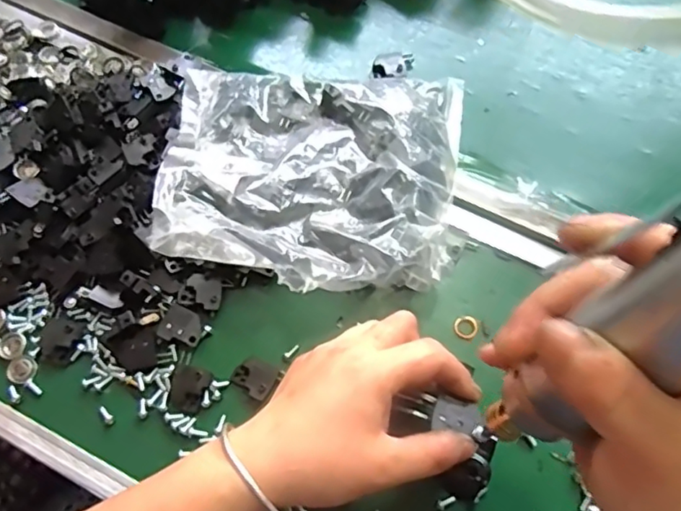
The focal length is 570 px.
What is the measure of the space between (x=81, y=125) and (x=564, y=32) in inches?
15.24

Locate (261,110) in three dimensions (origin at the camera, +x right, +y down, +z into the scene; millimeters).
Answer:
(-58, -105, 414)

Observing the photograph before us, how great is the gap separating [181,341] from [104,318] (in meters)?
0.059

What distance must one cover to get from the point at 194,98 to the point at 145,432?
0.239 meters

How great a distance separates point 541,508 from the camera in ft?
1.131

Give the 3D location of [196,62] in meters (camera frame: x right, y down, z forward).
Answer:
(-0.112, -0.150, 0.440)

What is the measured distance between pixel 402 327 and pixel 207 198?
147 mm

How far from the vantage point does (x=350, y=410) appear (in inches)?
10.69

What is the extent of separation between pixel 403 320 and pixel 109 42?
1.104 feet

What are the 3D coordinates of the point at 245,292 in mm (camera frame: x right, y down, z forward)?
(-66, 26, 394)

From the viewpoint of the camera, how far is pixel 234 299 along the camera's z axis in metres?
0.393

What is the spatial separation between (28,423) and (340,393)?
8.63 inches

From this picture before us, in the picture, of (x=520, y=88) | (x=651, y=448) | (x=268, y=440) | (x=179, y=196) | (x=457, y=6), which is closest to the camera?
(x=651, y=448)

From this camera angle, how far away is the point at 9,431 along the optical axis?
1.173 ft

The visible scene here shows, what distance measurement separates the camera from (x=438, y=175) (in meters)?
0.399

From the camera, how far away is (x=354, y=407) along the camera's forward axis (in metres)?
0.272

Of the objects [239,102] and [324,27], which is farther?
[324,27]

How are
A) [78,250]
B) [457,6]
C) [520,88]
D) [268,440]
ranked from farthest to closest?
[457,6] → [520,88] → [78,250] → [268,440]

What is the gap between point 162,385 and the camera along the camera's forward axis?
36.9 centimetres

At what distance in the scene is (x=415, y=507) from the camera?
34.5 cm

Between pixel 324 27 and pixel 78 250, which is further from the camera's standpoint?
pixel 324 27

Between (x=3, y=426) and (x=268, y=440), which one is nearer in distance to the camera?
(x=268, y=440)

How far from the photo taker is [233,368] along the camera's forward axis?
371 millimetres
